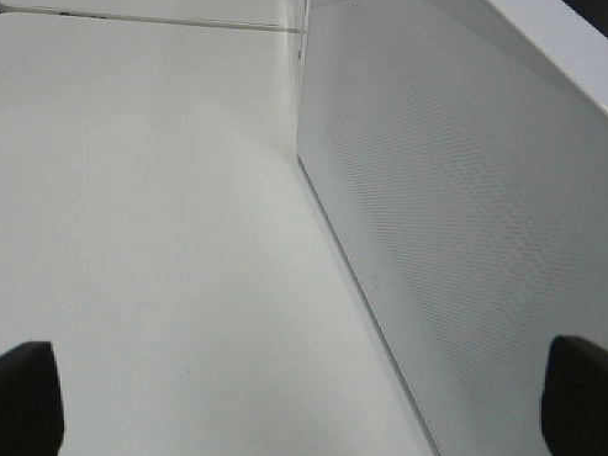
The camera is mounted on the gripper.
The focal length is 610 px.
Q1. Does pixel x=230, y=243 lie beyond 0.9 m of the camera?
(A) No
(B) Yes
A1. A

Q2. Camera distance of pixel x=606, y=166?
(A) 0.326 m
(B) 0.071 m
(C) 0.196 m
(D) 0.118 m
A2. C

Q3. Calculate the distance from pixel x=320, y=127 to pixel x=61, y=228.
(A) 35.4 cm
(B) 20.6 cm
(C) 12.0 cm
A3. B

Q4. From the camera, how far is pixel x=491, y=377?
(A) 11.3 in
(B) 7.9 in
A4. A

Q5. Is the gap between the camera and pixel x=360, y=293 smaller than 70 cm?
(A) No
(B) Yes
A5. B

